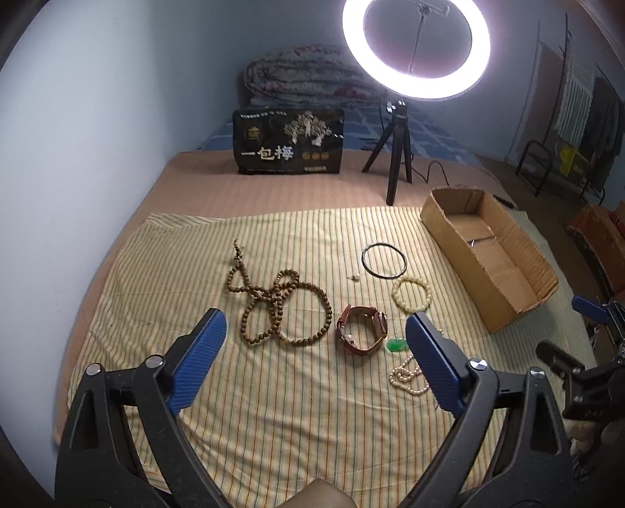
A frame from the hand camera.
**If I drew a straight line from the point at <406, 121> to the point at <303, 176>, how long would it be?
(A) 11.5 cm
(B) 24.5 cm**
B

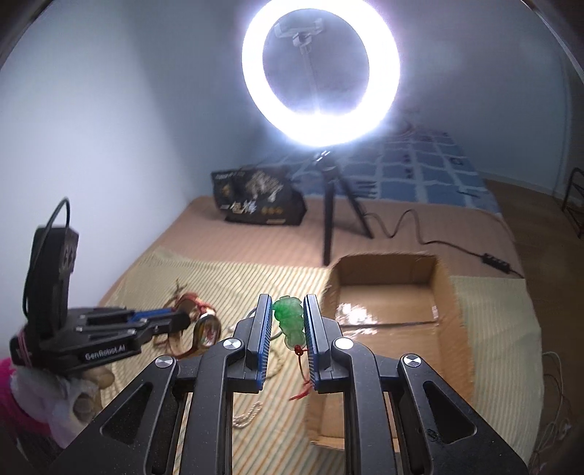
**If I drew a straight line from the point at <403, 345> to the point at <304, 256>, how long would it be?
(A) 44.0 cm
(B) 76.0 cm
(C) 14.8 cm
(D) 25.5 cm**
D

